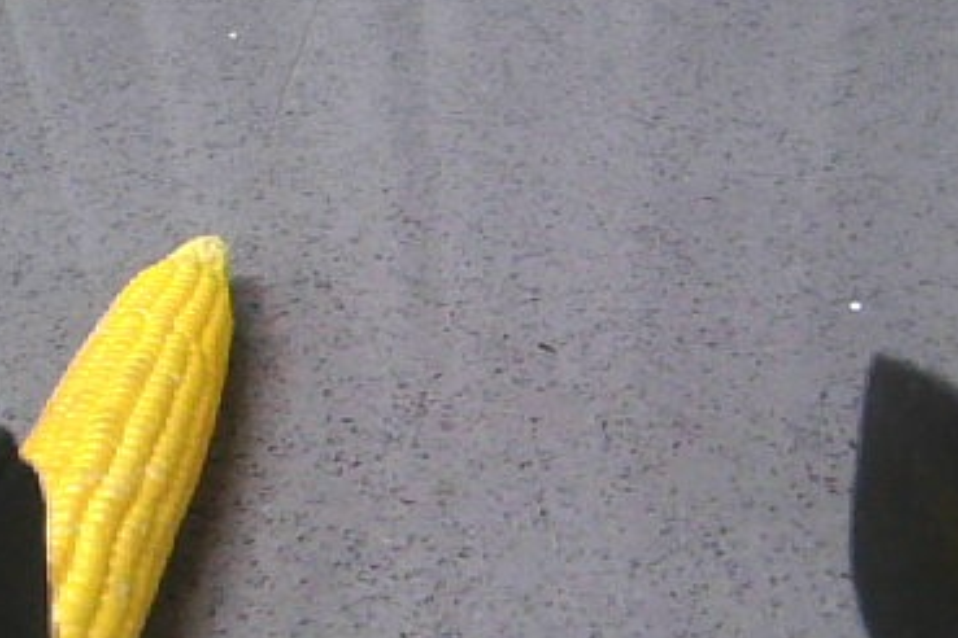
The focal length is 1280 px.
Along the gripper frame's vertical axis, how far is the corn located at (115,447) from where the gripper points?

Down: 0.118 meters

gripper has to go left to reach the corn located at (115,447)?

Yes

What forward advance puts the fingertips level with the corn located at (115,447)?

Approx. 0.190 meters

